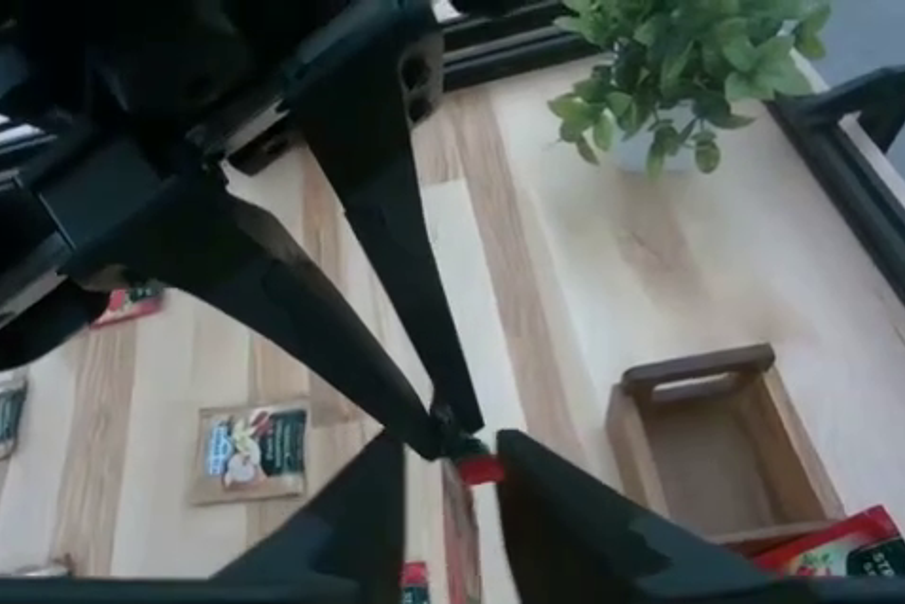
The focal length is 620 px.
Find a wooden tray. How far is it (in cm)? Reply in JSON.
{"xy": [720, 466], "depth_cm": 32.4}
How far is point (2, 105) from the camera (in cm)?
10.3
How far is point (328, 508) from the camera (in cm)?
7.4
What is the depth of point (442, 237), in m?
0.45
